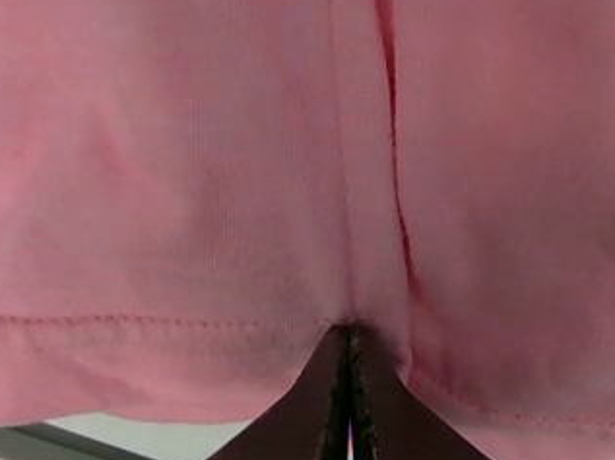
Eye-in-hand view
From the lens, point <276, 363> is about 0.15m away.
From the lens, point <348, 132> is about 0.12m away.
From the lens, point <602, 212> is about 0.12m away.
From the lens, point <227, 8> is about 0.12m away.
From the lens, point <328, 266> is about 0.13m away.
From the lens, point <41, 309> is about 0.15m away.
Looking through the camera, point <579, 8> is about 0.10m away.
